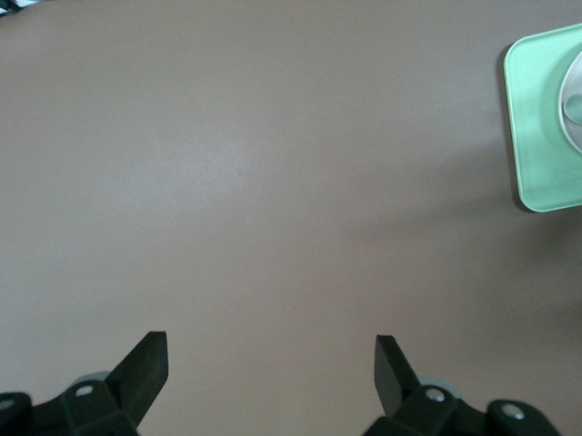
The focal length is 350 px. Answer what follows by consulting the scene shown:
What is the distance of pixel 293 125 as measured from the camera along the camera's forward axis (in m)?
0.566

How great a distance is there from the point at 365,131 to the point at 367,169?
0.060 meters

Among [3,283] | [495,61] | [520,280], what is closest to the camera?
[495,61]

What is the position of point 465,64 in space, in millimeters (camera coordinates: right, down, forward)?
(261, -240, 534)

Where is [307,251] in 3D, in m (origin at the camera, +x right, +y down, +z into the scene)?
(0.023, 0.049, 0.595)

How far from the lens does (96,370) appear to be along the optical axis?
661 mm

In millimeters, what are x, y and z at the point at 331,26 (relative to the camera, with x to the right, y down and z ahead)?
(58, -301, 540)

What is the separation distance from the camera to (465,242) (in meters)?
0.573

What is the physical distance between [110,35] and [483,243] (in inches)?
27.34

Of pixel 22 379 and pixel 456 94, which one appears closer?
pixel 456 94

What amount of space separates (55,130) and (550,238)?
2.757 ft

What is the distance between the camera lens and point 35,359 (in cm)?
66.7

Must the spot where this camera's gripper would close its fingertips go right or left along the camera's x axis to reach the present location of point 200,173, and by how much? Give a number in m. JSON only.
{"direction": "left", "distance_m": 0.146}

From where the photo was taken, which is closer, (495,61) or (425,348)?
(495,61)

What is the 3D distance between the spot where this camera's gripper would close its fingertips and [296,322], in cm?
46.5

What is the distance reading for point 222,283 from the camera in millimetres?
615

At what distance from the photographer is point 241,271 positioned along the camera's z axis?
609mm

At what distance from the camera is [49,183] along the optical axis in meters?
0.613

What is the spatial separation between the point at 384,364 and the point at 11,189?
73.1 cm

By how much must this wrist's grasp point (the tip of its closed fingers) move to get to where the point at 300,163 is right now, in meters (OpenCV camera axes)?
(0.021, -0.158, 0.410)

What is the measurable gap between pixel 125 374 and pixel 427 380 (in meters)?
0.616

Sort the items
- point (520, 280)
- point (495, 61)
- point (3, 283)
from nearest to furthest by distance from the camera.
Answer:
point (495, 61), point (520, 280), point (3, 283)

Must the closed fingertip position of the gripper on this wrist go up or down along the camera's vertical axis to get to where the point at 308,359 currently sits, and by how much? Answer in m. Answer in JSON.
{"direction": "down", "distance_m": 0.181}

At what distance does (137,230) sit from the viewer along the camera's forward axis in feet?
2.011

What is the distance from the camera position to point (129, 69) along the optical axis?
0.573 m

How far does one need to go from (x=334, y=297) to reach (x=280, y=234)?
0.141 m

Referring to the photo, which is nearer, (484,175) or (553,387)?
(484,175)
